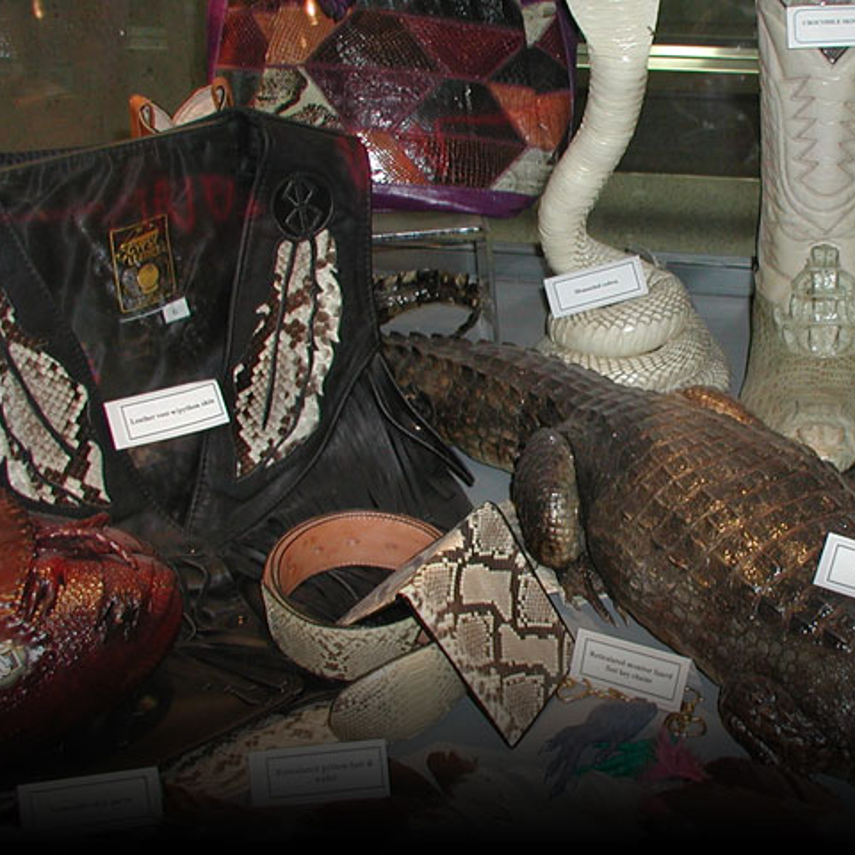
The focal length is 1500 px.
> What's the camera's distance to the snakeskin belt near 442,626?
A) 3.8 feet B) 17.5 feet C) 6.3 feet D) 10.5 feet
A) 3.8 feet
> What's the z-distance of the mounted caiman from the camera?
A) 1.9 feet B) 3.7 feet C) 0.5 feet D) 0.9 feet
B) 3.7 feet
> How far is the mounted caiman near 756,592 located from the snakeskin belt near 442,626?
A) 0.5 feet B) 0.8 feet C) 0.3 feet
B) 0.8 feet
